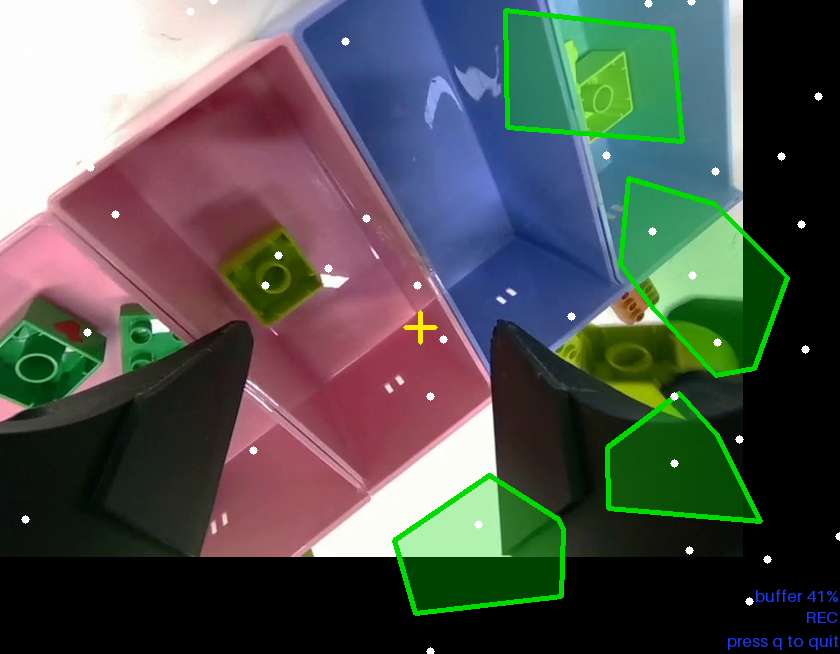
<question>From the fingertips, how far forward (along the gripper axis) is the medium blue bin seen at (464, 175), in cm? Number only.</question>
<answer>11.0</answer>
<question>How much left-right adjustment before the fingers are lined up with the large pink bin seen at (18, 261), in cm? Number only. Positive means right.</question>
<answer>-12.9</answer>
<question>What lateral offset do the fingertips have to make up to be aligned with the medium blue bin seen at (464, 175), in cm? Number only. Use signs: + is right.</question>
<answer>5.3</answer>
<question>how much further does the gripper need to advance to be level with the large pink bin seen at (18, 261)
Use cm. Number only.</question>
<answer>3.2</answer>
